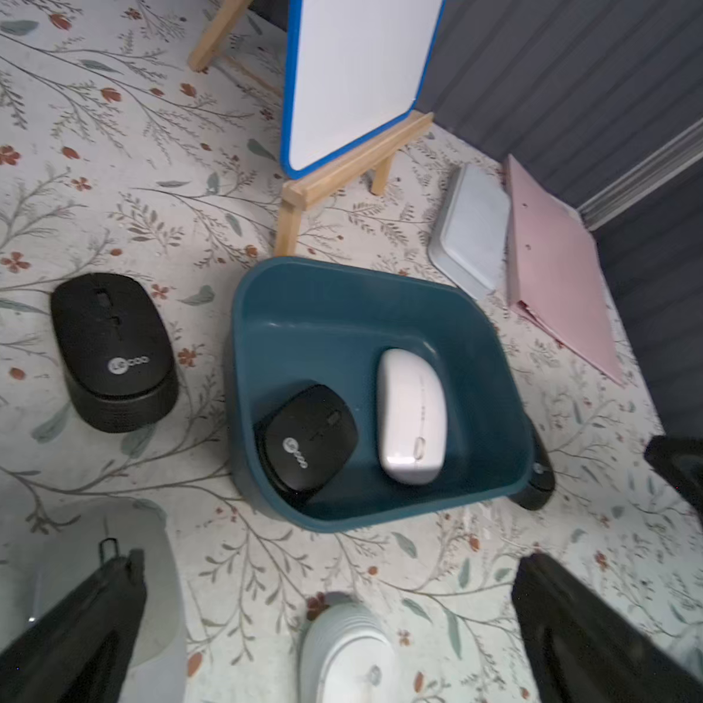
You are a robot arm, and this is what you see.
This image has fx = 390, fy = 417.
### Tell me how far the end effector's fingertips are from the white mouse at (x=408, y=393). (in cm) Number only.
23.1

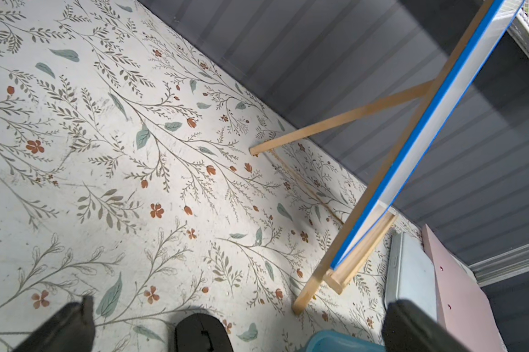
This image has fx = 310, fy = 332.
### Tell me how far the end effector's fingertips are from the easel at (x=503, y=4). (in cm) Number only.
25.6

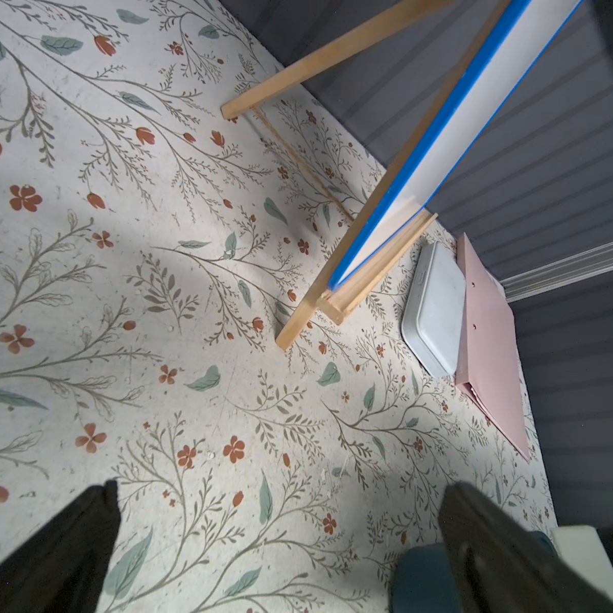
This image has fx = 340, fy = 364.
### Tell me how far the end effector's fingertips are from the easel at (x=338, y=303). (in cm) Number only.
14.9

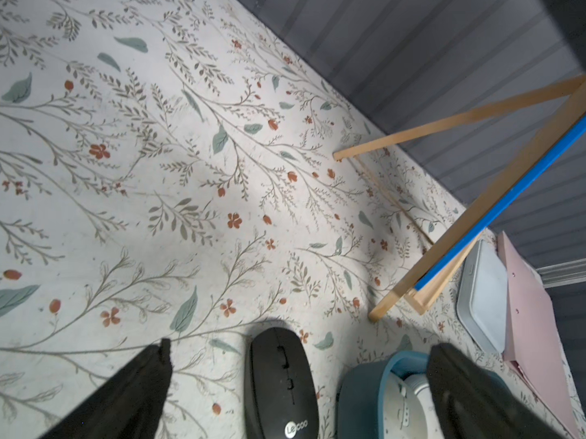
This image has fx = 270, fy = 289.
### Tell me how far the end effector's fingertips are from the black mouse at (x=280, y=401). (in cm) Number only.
14.9

